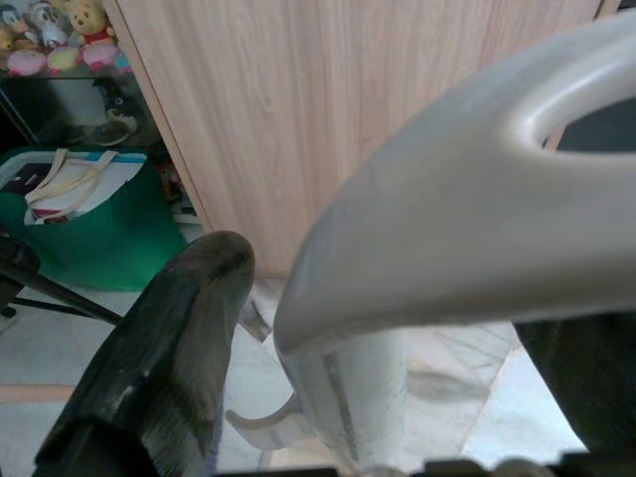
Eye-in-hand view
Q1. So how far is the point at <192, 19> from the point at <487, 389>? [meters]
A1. About 0.776 m, straight-line.

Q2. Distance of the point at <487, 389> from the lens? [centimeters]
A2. It's roughly 75.9 cm from the lens.

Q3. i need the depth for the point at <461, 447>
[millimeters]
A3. It's about 696 mm away.

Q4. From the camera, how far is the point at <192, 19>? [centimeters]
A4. About 48.3 cm from the camera.

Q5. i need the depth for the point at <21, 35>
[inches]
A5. Estimated at 34.2 in.

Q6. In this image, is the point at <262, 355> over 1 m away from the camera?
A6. No.

